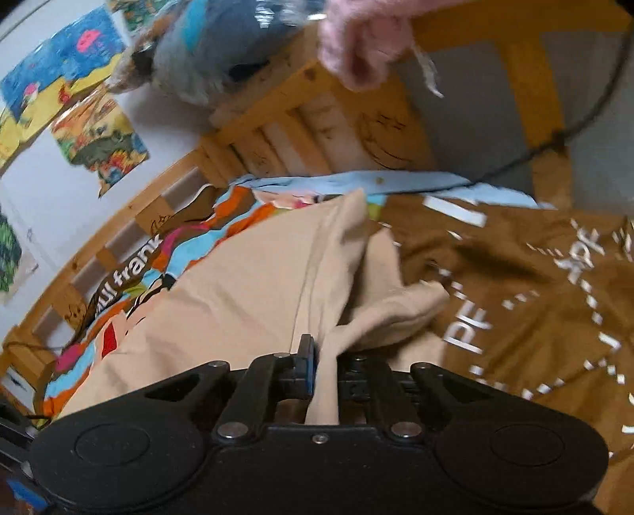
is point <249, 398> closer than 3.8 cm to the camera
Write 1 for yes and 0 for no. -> 0
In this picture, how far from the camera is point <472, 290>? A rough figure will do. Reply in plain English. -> Somewhere near 18 cm.
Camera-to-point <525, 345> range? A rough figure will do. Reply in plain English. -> Somewhere near 13 cm.
